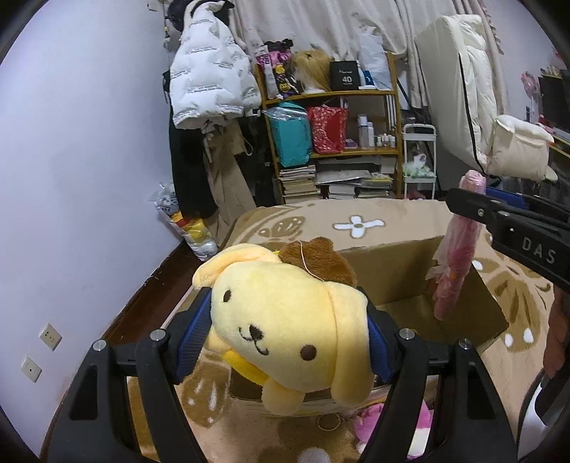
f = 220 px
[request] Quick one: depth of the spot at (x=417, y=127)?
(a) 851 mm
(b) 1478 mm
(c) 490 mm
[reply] (a)
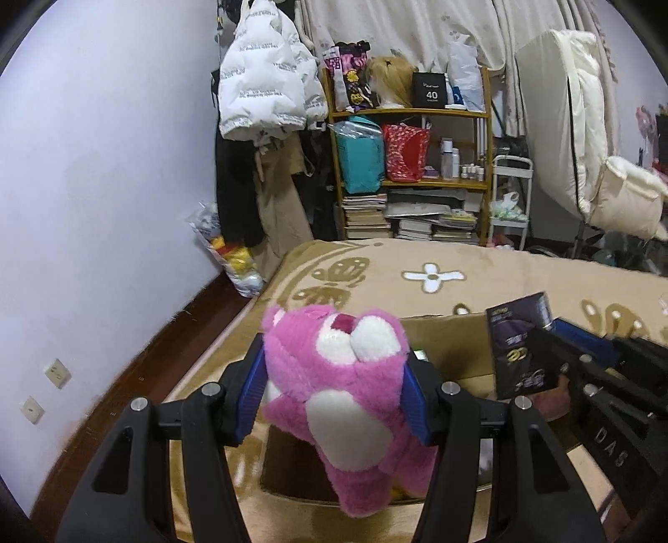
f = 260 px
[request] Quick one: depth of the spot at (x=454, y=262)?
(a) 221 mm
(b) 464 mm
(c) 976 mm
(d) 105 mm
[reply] (b)
